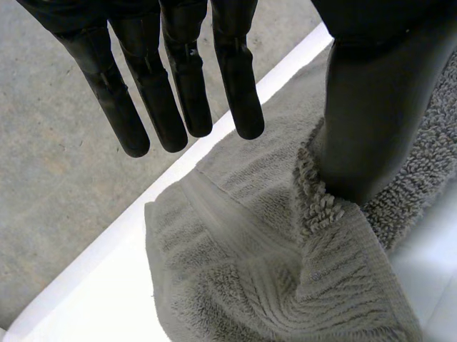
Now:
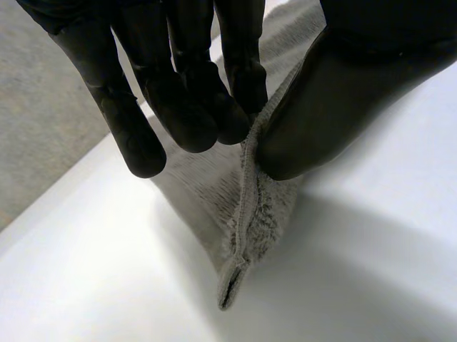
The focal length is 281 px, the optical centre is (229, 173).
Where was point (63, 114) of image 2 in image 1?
[100, 175]
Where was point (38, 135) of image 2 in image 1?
[76, 196]
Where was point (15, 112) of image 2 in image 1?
[57, 175]
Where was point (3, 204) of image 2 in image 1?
[39, 269]
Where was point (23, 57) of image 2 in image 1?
[68, 124]
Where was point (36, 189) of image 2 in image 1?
[71, 252]
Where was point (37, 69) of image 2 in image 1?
[79, 134]
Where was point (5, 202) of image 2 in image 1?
[41, 266]
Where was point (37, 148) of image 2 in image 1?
[75, 210]
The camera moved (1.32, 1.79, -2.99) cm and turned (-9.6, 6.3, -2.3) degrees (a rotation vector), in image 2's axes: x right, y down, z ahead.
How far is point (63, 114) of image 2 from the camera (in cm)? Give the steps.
In image 1: (100, 175)
Lens distortion: small
With the camera's turn undone = (100, 175) rotated by (9.6, -6.3, 2.3) degrees = (59, 120)
Shift in y = 120 - 114 = 6 px, too small to triangulate
Estimated depth: about 53.9 cm
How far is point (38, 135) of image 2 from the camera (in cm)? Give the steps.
In image 1: (76, 196)
Lens distortion: small
With the camera's turn undone = (76, 196) rotated by (9.6, -6.3, 2.3) degrees = (33, 141)
Shift in y = 141 - 135 = 6 px, too small to triangulate
Estimated depth: about 52.5 cm
